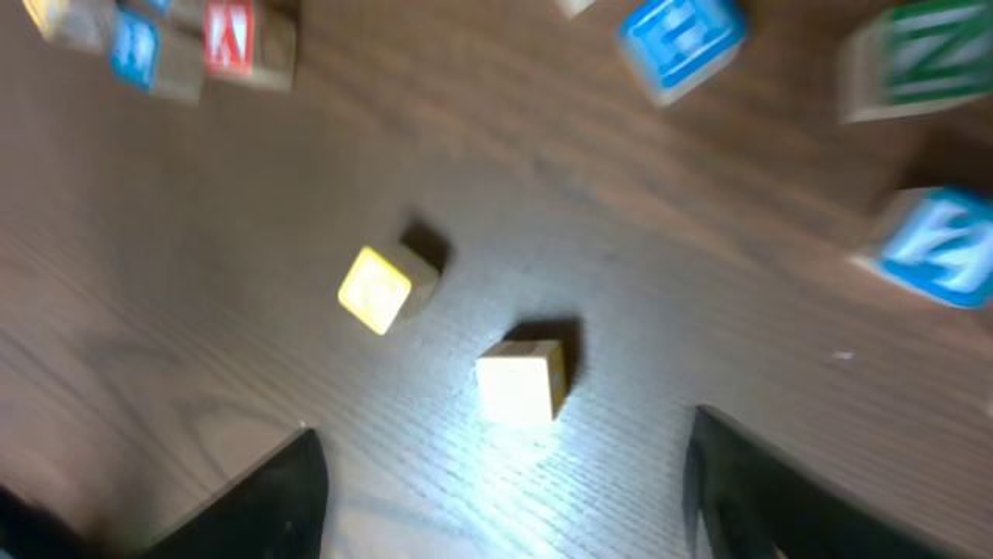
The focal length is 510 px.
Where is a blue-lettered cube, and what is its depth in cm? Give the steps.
Location: (928, 246)
Endpoints: (918, 290), (960, 191)
Size in pixels = √((960 − 918)² + (290 − 191)²) = 108 px
True size ≈ 3.2 cm
Distance from the camera = focal length × true size / size in pixels = 510 × 3.2 / 108 = 15.1 cm
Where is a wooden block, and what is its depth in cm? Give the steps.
Location: (391, 280)
Endpoints: (360, 318), (411, 252)
Size in pixels = √((411 − 360)² + (318 − 252)²) = 83 px
True size ≈ 4.0 cm
Distance from the camera = focal length × true size / size in pixels = 510 × 4.0 / 83 = 24.6 cm
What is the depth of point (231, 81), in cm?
27.7
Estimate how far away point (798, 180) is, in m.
0.192
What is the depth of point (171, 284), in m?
0.315
